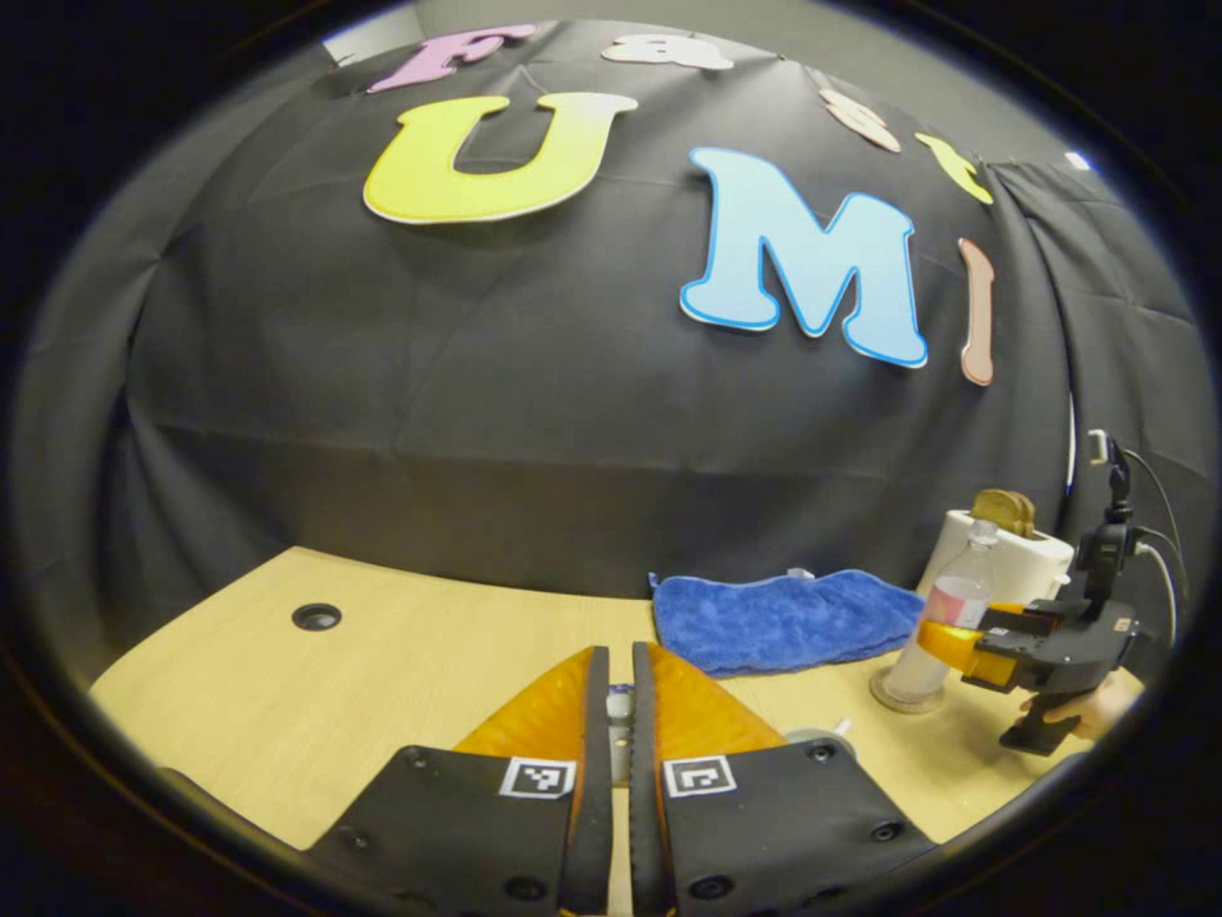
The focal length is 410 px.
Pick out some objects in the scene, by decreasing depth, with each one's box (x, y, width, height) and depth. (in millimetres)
- blue towel: [650, 569, 274, 109], 407 mm
- blue letter M: [681, 148, 247, 219], 400 mm

